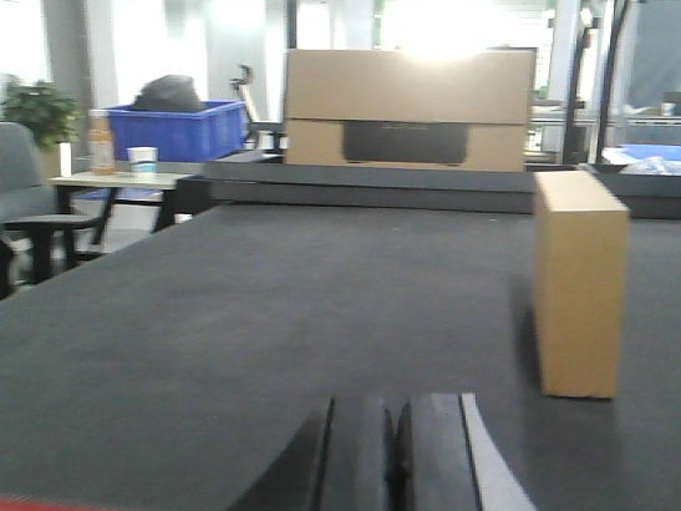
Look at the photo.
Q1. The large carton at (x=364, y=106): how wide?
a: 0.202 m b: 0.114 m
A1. a

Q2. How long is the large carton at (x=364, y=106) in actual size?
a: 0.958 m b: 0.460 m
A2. b

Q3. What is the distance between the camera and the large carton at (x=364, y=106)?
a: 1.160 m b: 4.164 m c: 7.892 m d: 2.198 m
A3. a

